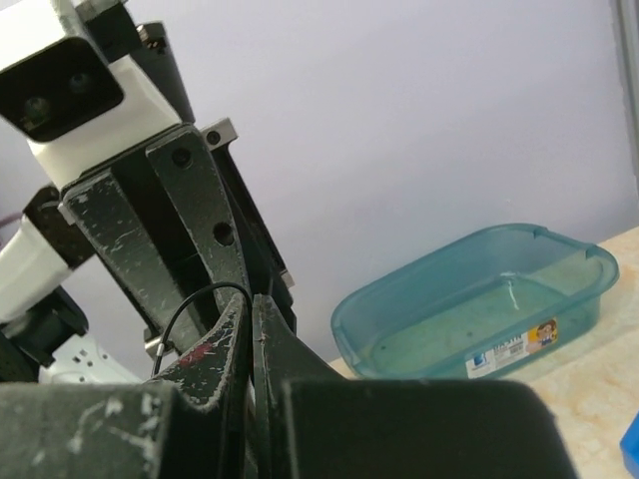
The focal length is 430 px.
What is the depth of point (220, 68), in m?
0.625
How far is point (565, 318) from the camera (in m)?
0.529
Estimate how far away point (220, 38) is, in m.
0.612
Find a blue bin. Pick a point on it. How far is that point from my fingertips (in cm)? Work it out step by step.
Where the fingertips would meet: pixel (255, 302), depth ≈ 14.9 cm
Blue bin: pixel (485, 304), depth ≈ 69.6 cm
Forward = object depth - fingertip depth = 69.6 - 14.9 = 54.7 cm
Right of the fingertips ≈ 35.9 cm
Down from the fingertips ≈ 8.1 cm
Total distance = √(forward² + right² + down²) = √(54.7² + 35.9² + 8.1²) = 65.9 cm
